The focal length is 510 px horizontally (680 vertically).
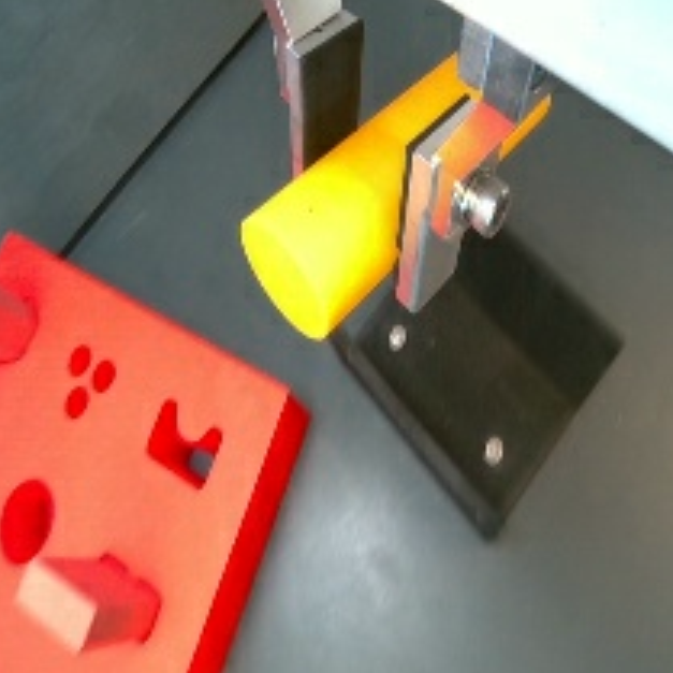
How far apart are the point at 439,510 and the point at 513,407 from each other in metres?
0.062

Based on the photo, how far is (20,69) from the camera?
0.353 metres

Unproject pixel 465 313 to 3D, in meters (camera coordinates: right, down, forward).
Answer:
(0.080, -0.011, 0.311)

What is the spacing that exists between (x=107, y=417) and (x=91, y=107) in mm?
188

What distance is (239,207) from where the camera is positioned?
14.68 inches

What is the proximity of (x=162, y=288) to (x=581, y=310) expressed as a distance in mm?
279

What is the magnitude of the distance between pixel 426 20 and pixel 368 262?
0.976 feet

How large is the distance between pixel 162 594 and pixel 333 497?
10.4 cm

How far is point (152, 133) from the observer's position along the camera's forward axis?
394 millimetres

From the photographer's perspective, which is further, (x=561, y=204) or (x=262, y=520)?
(x=561, y=204)

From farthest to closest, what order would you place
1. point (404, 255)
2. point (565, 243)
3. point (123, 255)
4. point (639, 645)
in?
point (123, 255) > point (565, 243) > point (639, 645) > point (404, 255)

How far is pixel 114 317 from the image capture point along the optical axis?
12.33 inches

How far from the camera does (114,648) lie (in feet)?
0.867

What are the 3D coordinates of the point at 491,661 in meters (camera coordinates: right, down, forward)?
(0.083, 0.131, 0.271)

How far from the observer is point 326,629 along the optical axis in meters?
0.292

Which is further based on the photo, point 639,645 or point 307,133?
point 639,645

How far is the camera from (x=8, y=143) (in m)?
0.361

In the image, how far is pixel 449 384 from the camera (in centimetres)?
30.3

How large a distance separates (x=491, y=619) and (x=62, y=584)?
0.216m

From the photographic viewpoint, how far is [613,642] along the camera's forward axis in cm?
26.1

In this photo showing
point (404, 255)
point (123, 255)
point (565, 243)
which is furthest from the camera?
point (123, 255)

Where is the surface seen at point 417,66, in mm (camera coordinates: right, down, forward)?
(60, -150, 370)

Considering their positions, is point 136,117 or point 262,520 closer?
point 262,520
